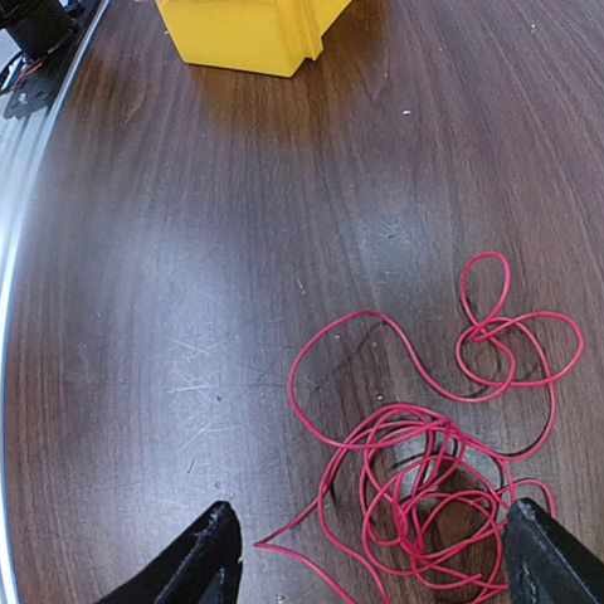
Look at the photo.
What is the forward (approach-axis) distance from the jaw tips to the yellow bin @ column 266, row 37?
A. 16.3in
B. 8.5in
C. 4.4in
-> B. 8.5in
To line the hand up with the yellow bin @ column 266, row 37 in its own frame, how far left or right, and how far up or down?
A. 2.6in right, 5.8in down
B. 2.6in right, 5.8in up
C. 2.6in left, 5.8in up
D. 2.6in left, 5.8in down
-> C. 2.6in left, 5.8in up
